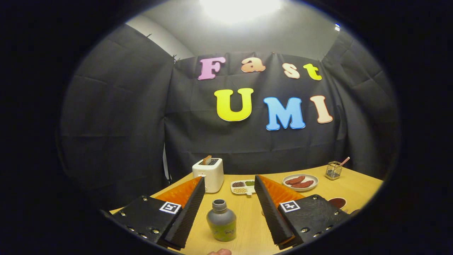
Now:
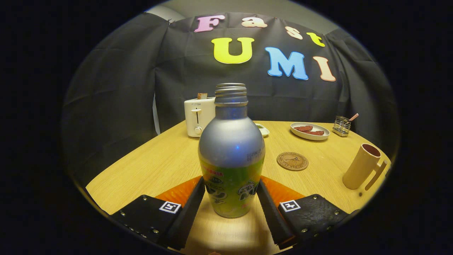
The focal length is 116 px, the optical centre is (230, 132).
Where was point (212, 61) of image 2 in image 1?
[215, 118]
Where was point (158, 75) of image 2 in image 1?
[167, 125]
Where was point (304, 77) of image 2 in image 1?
[301, 125]
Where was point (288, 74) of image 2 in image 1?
[285, 126]
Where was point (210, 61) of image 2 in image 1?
[214, 117]
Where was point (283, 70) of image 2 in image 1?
[280, 123]
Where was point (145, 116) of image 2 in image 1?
[156, 163]
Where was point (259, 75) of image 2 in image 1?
[258, 131]
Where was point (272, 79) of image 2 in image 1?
[271, 133]
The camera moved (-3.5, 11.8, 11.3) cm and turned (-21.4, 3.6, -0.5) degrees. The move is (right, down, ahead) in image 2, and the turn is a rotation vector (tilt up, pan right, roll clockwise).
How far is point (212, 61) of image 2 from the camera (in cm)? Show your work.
Match in image 1: (215, 118)
Lens distortion: too large to triangulate
Depth ~ 62.8 cm
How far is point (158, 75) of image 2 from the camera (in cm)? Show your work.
Match in image 1: (167, 125)
Lens distortion: too large to triangulate
Depth ~ 64.2 cm
